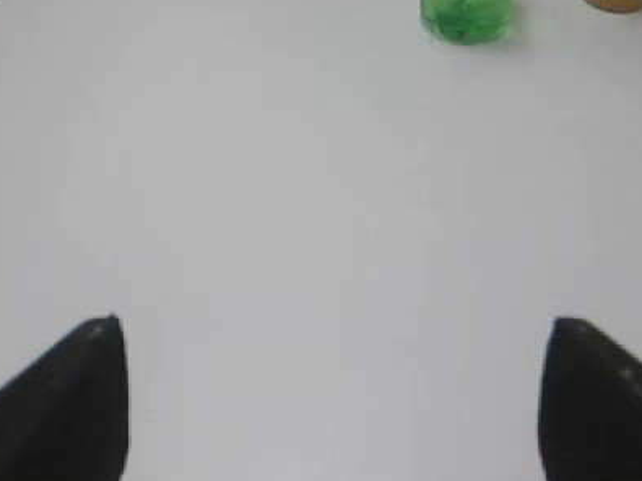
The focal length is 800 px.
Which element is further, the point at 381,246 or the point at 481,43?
the point at 481,43

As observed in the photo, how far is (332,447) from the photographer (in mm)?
373

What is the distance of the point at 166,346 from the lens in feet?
1.329

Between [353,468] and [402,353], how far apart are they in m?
0.063

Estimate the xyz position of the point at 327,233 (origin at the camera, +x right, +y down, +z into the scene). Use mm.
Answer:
(4, -4, 450)

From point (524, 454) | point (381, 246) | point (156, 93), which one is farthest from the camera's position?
point (156, 93)

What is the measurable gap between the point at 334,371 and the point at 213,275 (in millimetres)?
85

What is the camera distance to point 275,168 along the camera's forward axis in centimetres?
48.1

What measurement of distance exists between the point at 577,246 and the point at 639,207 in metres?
0.051

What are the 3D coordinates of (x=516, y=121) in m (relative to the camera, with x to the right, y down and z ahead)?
(0.125, -0.077, 0.509)

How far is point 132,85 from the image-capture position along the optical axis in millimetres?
529

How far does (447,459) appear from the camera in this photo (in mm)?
370

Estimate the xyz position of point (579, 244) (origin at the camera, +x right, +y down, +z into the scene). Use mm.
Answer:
(143, 2, 446)

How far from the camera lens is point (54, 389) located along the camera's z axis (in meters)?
0.096

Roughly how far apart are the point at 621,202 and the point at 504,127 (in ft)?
0.279

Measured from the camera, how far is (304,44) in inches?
21.93

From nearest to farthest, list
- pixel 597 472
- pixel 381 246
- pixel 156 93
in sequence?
pixel 597 472, pixel 381 246, pixel 156 93

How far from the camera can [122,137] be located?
1.632ft

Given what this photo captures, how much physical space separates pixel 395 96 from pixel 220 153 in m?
0.124

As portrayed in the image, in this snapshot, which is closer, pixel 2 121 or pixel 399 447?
pixel 399 447

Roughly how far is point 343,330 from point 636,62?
11.74 inches

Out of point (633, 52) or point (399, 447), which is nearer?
point (399, 447)

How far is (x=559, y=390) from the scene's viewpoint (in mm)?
114
